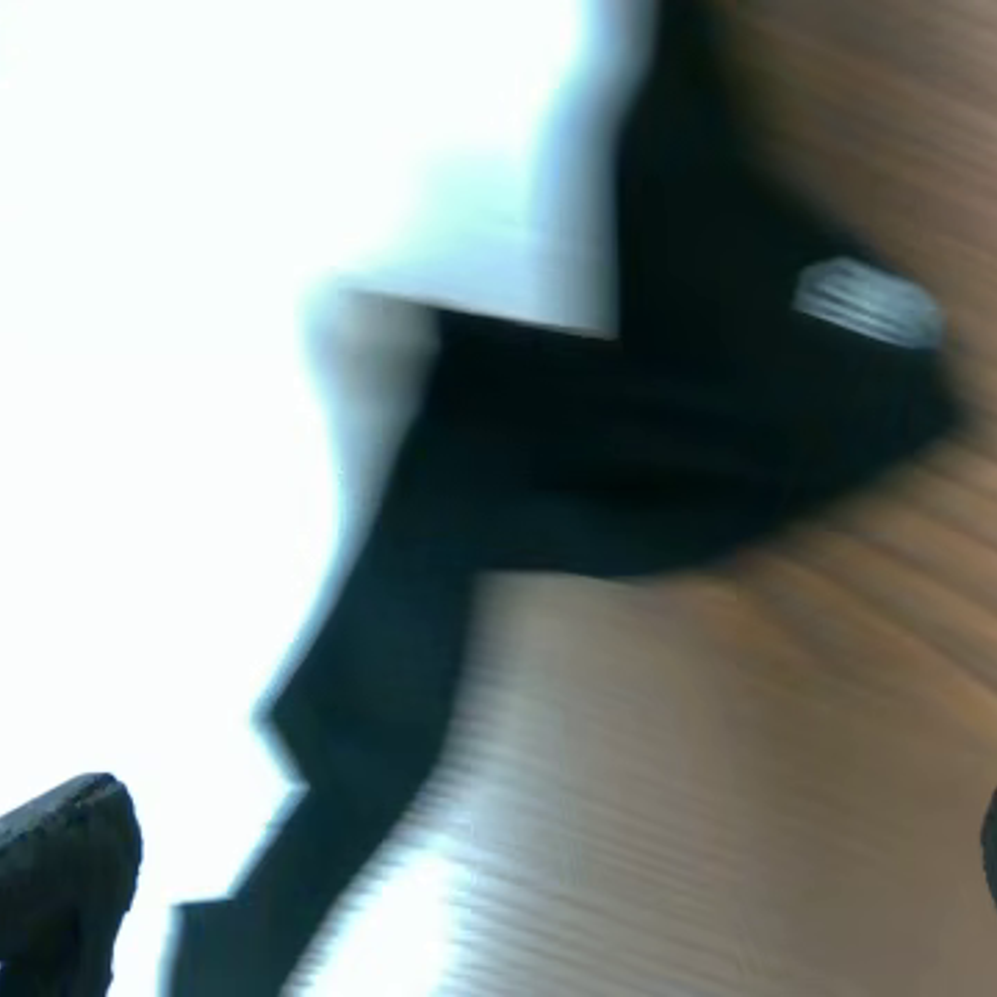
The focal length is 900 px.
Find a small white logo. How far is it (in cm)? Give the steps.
Location: (851, 294)
Edges: (801, 276), (941, 328)
Apparent size = √((941 − 801)² + (328 − 276)²) = 149 px
True size ≈ 3.4 cm
Distance = focal length × true size / apparent size = 900 × 3.4 / 149 = 20.5 cm
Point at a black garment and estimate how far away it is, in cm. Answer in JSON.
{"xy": [605, 455], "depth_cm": 19.4}
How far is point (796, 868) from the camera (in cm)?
21.8
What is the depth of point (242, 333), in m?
0.181
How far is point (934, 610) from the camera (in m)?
0.219
